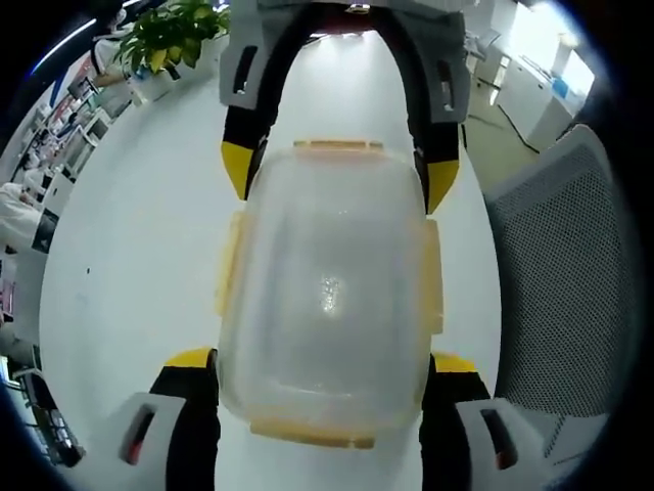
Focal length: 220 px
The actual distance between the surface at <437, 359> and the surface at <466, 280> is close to 11.3 cm.
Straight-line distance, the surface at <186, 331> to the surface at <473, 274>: 28.5 cm.
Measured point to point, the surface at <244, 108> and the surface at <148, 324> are 24.0 cm apart.
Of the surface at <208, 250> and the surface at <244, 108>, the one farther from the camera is the surface at <208, 250>.
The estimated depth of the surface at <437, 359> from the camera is 8.9 cm.
